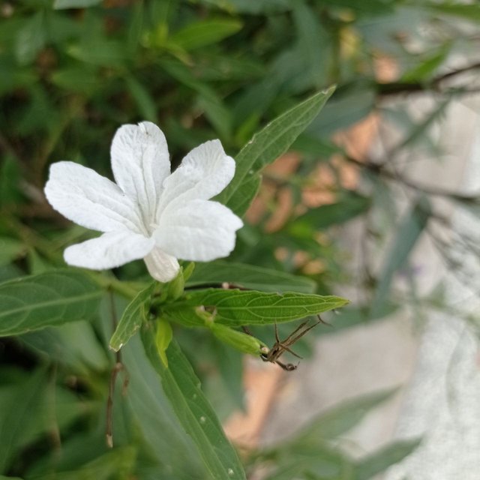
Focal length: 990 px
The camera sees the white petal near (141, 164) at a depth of 227 mm.
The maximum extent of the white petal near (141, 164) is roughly 22 mm.
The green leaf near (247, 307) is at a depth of 225 mm.
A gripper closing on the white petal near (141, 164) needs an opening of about 13 mm.
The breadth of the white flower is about 42 mm.
